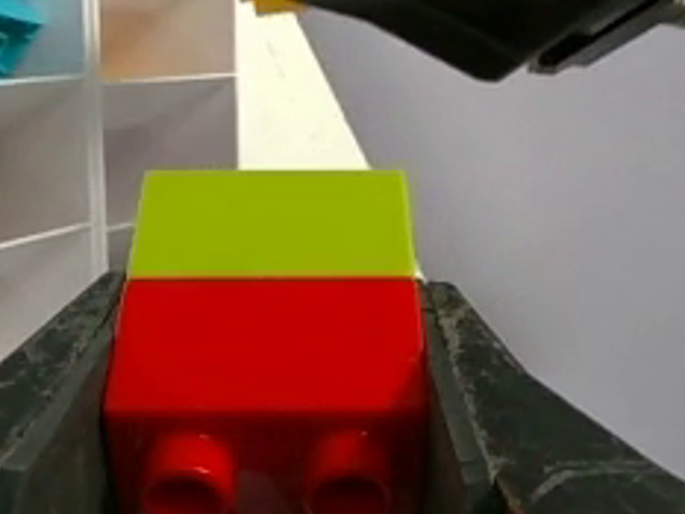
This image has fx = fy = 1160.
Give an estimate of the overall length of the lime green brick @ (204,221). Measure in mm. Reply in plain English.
About 32 mm.
